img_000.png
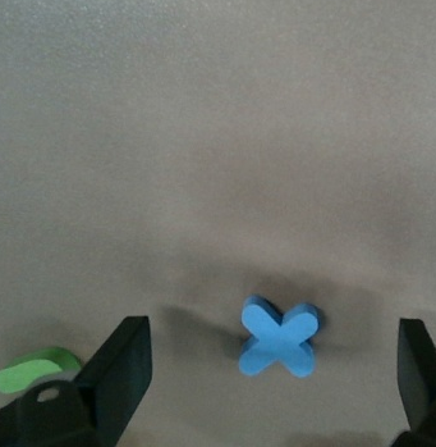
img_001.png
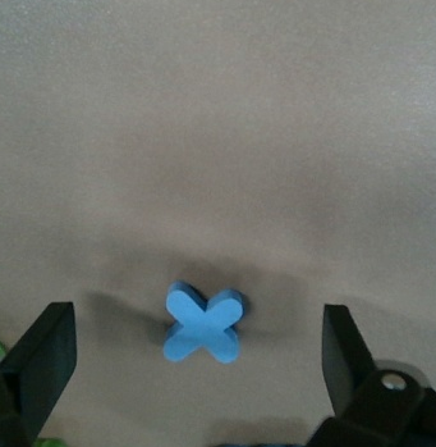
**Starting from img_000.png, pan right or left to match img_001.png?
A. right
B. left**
A. right

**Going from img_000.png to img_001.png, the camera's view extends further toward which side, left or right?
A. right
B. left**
A. right

